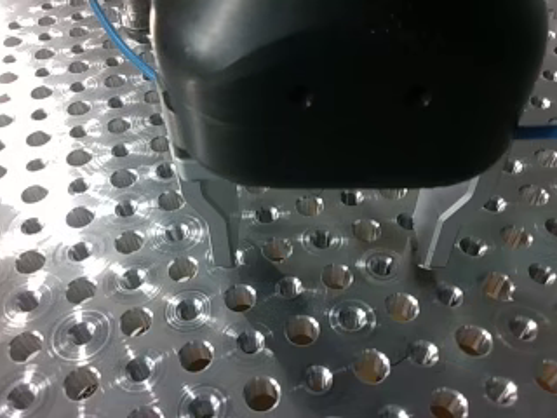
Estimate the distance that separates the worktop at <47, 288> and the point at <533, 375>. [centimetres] approximately 13.2cm
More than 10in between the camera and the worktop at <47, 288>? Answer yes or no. no
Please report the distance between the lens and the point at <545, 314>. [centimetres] approximately 14.1cm
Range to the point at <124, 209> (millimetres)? approximately 172mm
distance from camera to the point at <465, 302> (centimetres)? approximately 14.4cm
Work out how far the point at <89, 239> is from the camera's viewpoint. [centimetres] approximately 16.3cm
